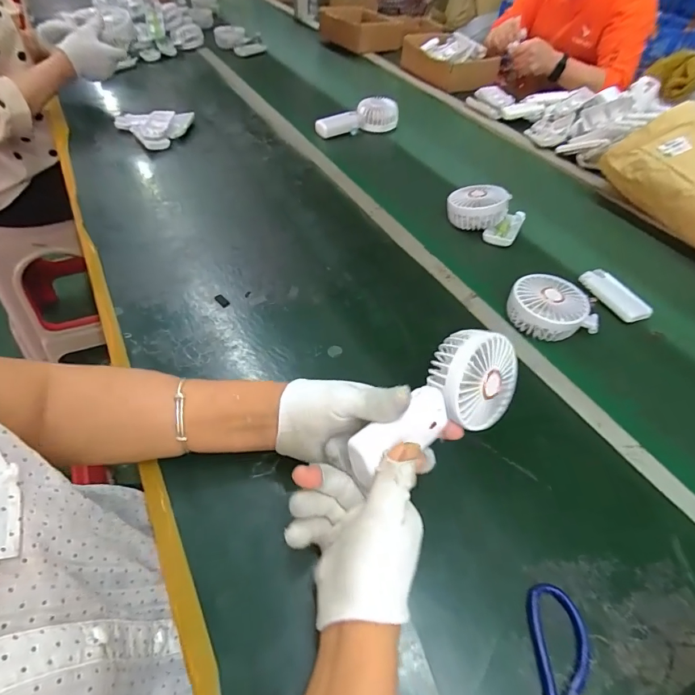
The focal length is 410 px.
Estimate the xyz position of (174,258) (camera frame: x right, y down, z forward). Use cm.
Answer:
(-24.5, -12.7, 58.5)

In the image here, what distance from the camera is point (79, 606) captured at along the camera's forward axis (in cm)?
25.4

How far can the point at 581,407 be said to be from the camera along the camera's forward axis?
43.8 cm

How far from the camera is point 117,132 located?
0.801m

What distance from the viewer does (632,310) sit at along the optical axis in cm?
53.5

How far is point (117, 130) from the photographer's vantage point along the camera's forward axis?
2.631ft

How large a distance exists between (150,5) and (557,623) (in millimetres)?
1433

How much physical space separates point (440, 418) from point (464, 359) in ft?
0.174

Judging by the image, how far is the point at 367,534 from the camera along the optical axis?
0.276m

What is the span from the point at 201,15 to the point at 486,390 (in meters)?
1.486

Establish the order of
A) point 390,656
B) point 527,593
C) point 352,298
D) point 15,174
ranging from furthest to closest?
1. point 15,174
2. point 352,298
3. point 527,593
4. point 390,656

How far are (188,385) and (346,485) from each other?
16.5cm

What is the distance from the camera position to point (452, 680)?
29.1 centimetres

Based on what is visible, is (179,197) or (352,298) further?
(179,197)

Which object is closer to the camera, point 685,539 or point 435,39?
point 685,539

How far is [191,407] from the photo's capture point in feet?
1.171

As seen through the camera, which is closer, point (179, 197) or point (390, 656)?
point (390, 656)

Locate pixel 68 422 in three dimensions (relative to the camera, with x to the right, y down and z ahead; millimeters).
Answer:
(-232, 63, 343)

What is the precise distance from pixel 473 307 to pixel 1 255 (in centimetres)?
113.4

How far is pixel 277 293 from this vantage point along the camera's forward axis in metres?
0.534

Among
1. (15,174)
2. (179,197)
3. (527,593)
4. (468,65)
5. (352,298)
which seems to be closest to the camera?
(527,593)

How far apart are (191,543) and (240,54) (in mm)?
1293

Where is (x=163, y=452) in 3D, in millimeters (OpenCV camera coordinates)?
(-163, 93, 365)
